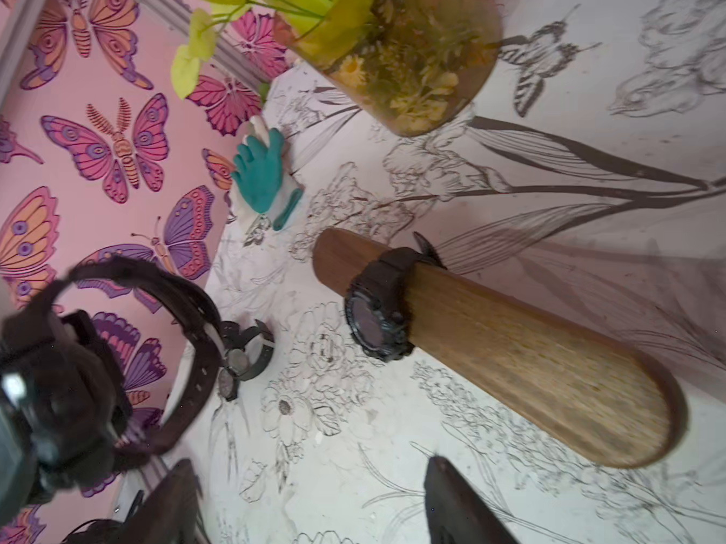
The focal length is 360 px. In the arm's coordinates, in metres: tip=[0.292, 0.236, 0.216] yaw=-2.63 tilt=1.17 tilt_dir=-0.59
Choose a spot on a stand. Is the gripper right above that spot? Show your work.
Stand: pixel (530, 359)
Where the gripper would land: (564, 487)
Offset right in the picture ≈ 0.024 m, after correcting for the viewing angle (in raw pixels, the point is left of the landing spot)
Offset up in the picture ≈ 0.053 m
Picture right, in the arm's axes = (cos(yaw), sin(yaw)) = (cos(-2.63), sin(-2.63)) = (-0.872, -0.490)
Picture up, in the arm's axes = (-sin(yaw), cos(yaw)) = (0.490, -0.872)
Move = offset right × picture right + offset up × picture up = 0.024 × (-0.872, -0.490) + 0.053 × (0.490, -0.872) = (0.005, -0.058) m
Goal = tip + move = (0.292, 0.236) + (0.005, -0.058) = (0.297, 0.178) m
Distance to move = √(0.005² + (-0.058)²) = 0.058 m
Lined up (within 0.02 m)? 0.058 ≥ 0.02, so no
